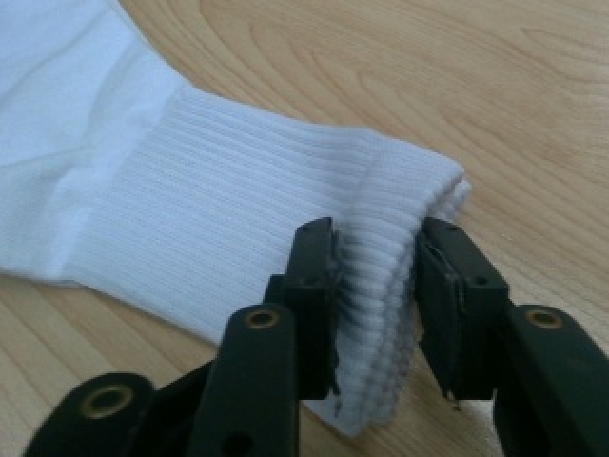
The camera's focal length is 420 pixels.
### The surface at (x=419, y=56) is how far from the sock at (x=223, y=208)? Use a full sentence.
As the crow flies, the sock at (x=223, y=208) to the surface at (x=419, y=56) is 90 millimetres.

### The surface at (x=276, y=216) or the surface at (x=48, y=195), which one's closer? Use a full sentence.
Between the surface at (x=48, y=195) and the surface at (x=276, y=216), the one more in the foreground is the surface at (x=276, y=216).

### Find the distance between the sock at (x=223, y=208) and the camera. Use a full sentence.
In this image, the depth of the sock at (x=223, y=208) is roughly 128 millimetres.

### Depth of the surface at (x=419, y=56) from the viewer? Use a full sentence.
The surface at (x=419, y=56) is at a depth of 148 millimetres.

